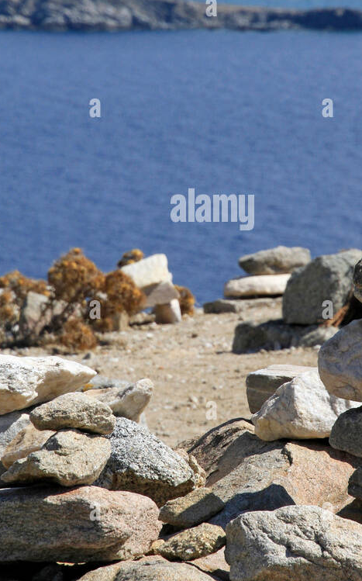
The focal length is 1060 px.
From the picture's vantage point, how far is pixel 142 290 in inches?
928

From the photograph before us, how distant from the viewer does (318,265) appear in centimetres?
1987

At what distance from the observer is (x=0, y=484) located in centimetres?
838

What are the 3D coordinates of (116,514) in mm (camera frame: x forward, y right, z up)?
(7578, -453, -1580)

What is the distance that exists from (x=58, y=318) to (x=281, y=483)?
14.0 m

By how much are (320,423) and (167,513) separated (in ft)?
6.14

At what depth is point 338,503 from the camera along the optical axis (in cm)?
900

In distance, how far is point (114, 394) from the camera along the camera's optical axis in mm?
10167

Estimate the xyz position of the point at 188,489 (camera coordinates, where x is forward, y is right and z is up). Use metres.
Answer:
(9.16, 0.07, -1.70)

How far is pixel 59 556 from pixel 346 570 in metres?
2.02

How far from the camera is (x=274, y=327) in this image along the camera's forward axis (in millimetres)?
20191

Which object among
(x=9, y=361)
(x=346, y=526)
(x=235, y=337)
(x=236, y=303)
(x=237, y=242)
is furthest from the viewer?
(x=237, y=242)

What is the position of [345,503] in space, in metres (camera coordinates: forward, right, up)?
(8.99, 1.39, -1.80)

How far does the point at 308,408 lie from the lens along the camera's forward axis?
31.6 feet

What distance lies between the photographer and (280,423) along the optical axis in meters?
9.73

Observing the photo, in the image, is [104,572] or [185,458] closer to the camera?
[104,572]

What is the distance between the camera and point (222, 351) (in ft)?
65.7

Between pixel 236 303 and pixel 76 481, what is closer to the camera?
pixel 76 481

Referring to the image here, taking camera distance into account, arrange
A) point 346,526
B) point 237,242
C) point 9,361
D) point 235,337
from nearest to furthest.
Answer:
1. point 346,526
2. point 9,361
3. point 235,337
4. point 237,242

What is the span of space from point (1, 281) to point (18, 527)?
16494 millimetres

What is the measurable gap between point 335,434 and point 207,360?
10.4 metres

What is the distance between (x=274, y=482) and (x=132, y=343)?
12.7 meters

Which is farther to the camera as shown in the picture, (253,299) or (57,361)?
(253,299)
